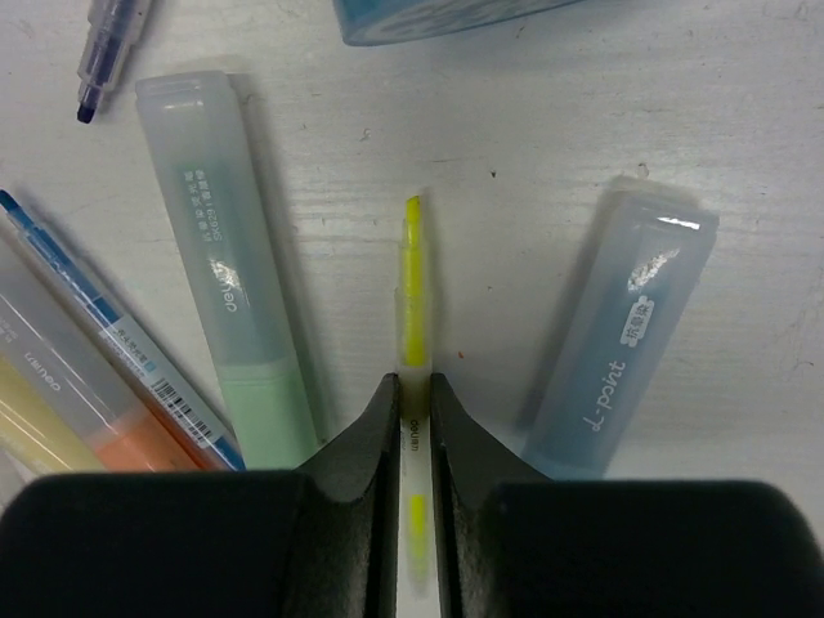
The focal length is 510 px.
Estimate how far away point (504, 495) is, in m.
0.03
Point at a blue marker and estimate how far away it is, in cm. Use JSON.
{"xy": [619, 341], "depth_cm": 12.2}
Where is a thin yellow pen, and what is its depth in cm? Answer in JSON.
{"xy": [412, 285], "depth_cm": 13.3}
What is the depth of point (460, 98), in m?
0.12
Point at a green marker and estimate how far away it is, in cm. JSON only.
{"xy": [232, 309], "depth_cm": 13.2}
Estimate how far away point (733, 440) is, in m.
0.15
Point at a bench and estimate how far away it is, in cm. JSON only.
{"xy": [746, 142], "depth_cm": 11.2}
